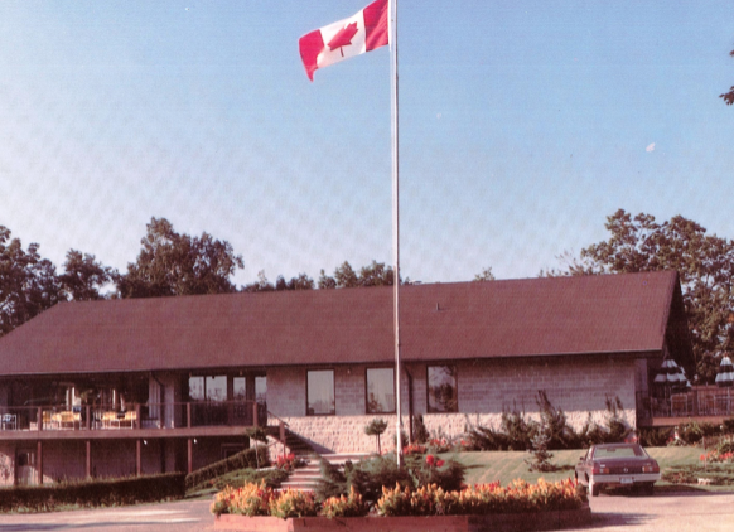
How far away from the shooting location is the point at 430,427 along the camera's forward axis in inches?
1434

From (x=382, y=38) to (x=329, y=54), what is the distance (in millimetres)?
1071

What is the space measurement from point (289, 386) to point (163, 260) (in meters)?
26.4

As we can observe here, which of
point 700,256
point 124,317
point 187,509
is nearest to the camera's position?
point 187,509

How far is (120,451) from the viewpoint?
40.2m

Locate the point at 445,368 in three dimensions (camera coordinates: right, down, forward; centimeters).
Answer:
(260, 338, 3696)

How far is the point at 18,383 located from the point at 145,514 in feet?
60.1

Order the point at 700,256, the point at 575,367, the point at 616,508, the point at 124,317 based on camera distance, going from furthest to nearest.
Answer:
the point at 700,256, the point at 124,317, the point at 575,367, the point at 616,508

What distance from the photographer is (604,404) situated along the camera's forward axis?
1382 inches

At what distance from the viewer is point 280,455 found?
35586 millimetres

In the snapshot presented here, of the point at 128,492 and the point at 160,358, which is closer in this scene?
the point at 128,492

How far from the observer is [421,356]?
3665cm

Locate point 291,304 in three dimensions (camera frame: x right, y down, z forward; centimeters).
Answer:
(-286, 146, 4276)

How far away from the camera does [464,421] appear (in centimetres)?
3610

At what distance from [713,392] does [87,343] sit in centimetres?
2223

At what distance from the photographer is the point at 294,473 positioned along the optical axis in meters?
32.7

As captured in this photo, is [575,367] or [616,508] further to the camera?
[575,367]

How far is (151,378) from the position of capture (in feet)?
130

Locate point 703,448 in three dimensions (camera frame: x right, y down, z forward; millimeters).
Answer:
(9478, 5138, 31618)

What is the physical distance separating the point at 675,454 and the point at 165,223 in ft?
128

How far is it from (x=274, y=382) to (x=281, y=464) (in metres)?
5.77

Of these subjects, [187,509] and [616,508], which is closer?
[616,508]

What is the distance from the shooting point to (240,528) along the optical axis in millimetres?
20020
